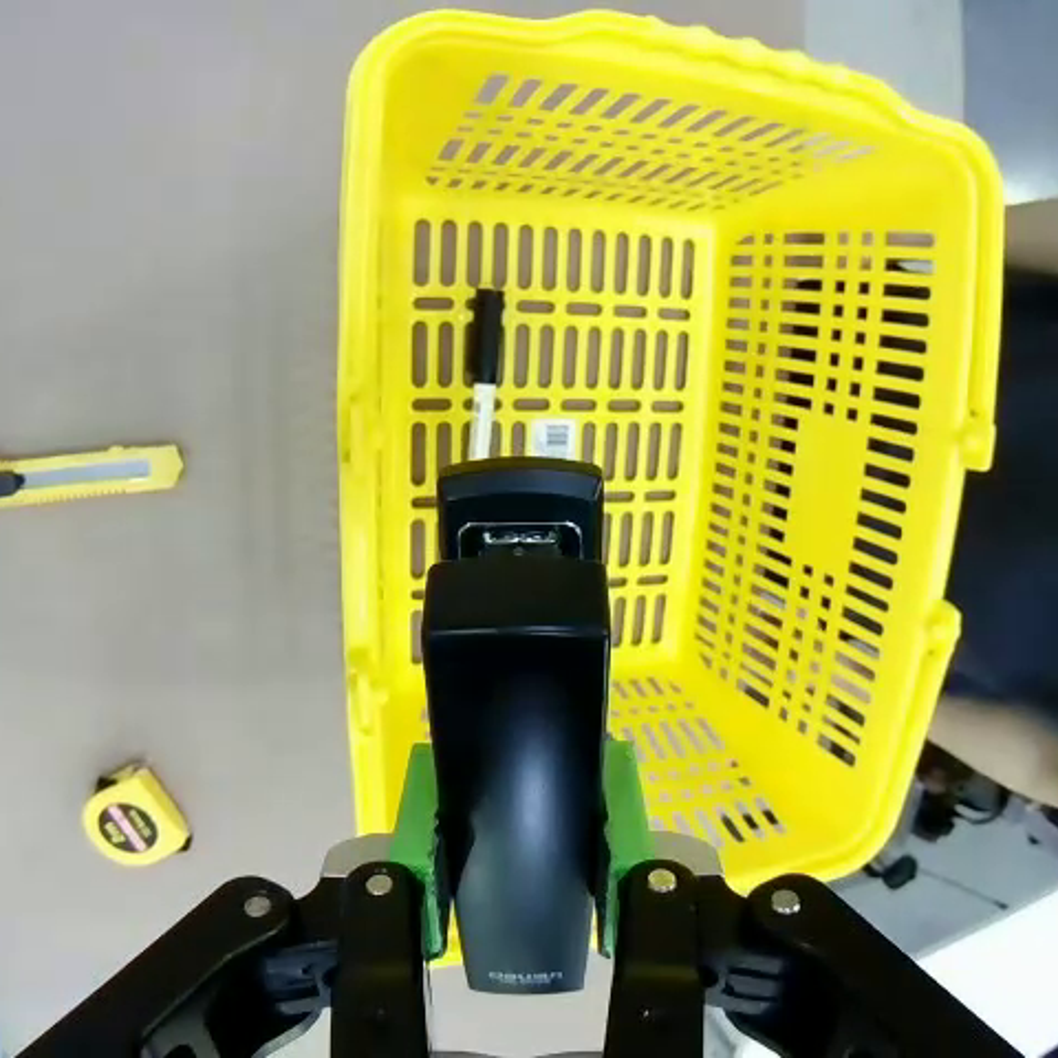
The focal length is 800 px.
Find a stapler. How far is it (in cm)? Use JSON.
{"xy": [514, 730], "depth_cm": 11.1}
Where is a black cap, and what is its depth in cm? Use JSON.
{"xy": [486, 364], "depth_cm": 40.7}
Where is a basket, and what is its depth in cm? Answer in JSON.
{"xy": [375, 441], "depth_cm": 23.6}
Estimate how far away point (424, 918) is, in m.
0.099
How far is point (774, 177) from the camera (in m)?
0.338
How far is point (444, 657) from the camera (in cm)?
10.5
